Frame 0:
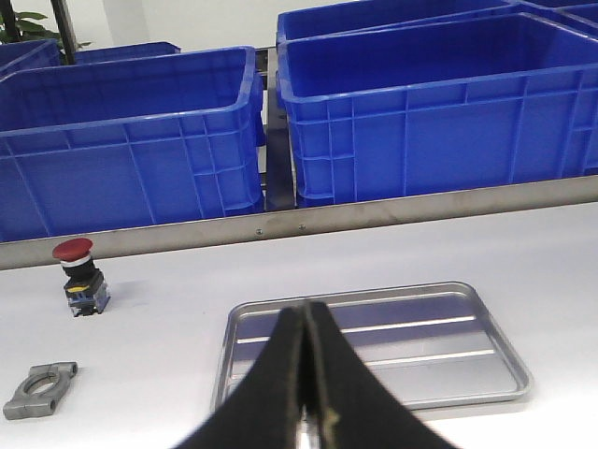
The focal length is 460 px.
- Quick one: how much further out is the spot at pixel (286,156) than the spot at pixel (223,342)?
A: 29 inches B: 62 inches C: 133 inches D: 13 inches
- D
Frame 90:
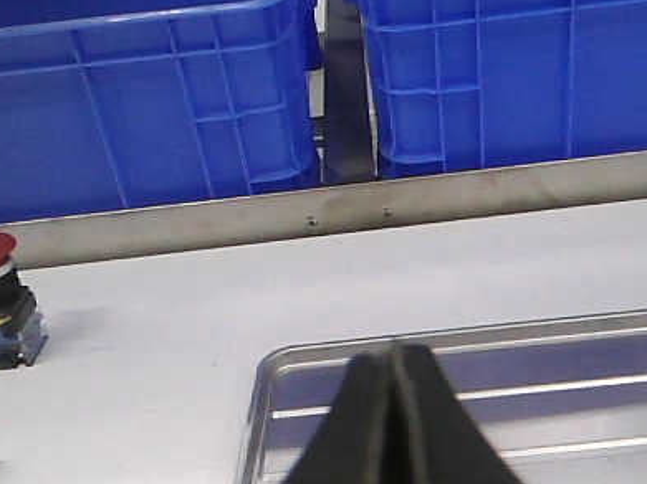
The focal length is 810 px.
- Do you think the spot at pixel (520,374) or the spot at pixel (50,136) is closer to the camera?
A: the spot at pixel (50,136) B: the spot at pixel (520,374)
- B
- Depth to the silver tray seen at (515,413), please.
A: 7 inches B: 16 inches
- B
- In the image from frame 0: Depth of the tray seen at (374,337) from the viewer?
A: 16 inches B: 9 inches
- A
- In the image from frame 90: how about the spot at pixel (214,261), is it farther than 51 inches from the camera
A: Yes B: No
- B
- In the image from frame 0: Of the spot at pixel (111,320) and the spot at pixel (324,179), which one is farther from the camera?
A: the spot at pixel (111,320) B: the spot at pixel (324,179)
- B
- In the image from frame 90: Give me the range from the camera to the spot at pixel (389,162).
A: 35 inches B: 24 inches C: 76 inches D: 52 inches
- B
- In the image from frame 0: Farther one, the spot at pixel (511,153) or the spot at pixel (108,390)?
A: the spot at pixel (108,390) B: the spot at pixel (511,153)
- B
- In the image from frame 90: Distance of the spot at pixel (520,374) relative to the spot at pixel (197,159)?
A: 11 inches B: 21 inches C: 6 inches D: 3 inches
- A
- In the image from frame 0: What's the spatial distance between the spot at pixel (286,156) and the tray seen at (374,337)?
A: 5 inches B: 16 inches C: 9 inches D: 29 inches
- B
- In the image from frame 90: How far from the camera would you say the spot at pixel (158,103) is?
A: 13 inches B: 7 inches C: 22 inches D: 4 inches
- C
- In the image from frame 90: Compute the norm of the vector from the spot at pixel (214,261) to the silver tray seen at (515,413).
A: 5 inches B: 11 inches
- B
